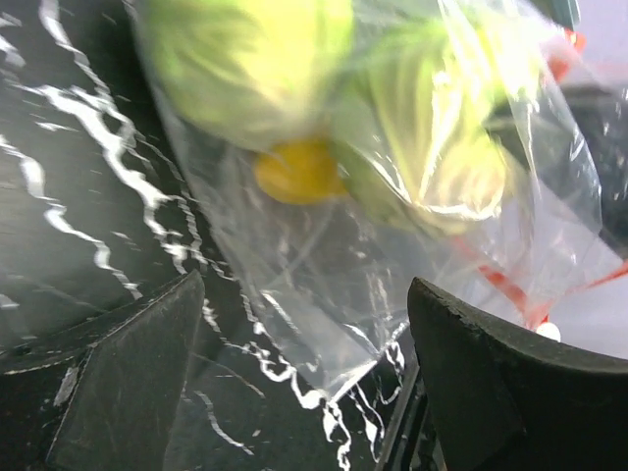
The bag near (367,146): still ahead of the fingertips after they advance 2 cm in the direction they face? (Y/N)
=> Y
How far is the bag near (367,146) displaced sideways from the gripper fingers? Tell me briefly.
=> Approximately 2.6 cm to the right.
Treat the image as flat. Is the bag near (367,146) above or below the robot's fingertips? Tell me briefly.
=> The bag near (367,146) appears above the robot's fingertips in the image.
